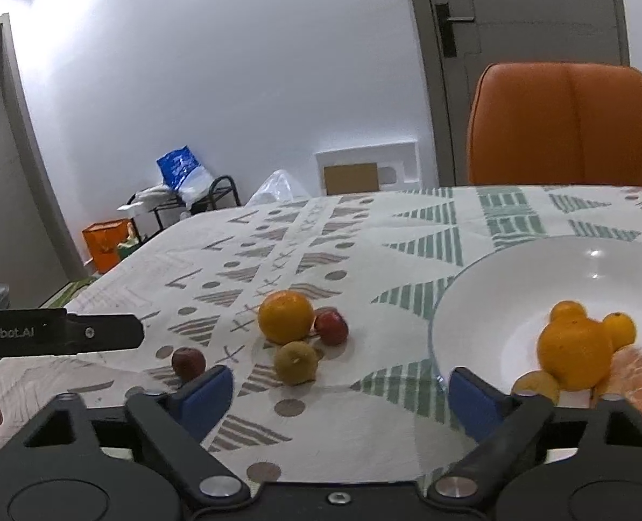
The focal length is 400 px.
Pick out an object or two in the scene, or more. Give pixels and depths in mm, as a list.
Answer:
- white plate (489,307): 240 mm
- dark brown fruit (189,363): 266 mm
- orange chair (581,130): 620 mm
- small red fruit (332,326): 268 mm
- olive-yellow fruit (295,361): 240 mm

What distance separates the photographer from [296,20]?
60.62 inches

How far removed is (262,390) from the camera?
0.249m

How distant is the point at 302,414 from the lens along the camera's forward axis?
222 millimetres

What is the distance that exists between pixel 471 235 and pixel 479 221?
0.032 metres

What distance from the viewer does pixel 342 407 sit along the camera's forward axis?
220 mm

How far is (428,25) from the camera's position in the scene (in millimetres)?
1392

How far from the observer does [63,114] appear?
2.158 metres

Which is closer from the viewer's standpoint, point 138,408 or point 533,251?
point 138,408

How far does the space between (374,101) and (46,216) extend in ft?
7.520

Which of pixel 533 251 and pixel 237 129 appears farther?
pixel 237 129

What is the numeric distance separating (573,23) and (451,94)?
63.8 cm

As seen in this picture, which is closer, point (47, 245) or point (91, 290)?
point (91, 290)

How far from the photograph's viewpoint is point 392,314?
0.924 ft

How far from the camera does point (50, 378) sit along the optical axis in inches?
11.82

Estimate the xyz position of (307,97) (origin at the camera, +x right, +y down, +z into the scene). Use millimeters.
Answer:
(-65, -736, 1706)

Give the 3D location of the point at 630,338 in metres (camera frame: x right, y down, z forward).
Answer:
(0.179, 0.044, 0.179)

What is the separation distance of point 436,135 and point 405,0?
1.989 feet
